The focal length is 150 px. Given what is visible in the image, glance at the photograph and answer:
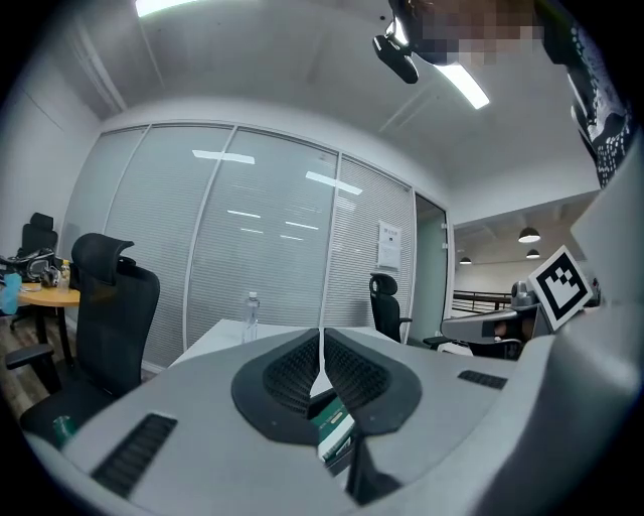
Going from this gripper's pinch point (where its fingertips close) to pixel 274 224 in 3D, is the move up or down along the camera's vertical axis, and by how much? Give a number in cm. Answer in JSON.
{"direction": "up", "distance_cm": 31.6}

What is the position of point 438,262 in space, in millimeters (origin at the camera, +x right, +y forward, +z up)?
(1868, 2044, -86)

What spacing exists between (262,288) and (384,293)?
91.3 centimetres

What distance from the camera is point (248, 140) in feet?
3.738

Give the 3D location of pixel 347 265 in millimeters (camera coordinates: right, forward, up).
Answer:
(251, 1352, -76)

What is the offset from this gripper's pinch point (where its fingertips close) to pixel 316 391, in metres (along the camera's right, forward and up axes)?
(-0.018, 0.250, -0.341)

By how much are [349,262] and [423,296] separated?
165.2 centimetres

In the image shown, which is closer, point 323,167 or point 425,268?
point 323,167

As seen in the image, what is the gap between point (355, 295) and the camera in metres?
1.356

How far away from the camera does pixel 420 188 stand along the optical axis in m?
1.813

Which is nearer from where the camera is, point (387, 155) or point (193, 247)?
point (193, 247)

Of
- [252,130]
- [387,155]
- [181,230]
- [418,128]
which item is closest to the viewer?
[181,230]

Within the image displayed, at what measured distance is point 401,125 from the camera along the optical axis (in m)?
1.595

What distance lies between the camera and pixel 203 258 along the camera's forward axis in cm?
98.3

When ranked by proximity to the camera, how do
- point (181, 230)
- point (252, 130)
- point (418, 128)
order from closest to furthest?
point (181, 230) → point (252, 130) → point (418, 128)

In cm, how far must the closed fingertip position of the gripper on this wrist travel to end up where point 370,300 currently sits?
143.1

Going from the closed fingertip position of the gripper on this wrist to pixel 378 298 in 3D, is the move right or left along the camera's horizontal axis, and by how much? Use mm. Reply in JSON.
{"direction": "right", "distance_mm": 436}

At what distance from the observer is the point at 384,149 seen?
1671mm

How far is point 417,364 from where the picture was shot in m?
0.060

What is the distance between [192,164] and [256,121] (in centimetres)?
76.9

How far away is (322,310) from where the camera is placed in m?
1.232

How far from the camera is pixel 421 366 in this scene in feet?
0.193

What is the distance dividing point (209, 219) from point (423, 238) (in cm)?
284.0

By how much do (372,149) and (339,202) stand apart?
3.186 feet

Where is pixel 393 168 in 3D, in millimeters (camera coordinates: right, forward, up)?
(958, 1689, 1142)

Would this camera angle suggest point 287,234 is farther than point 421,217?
No

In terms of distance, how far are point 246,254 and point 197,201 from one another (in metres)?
0.605
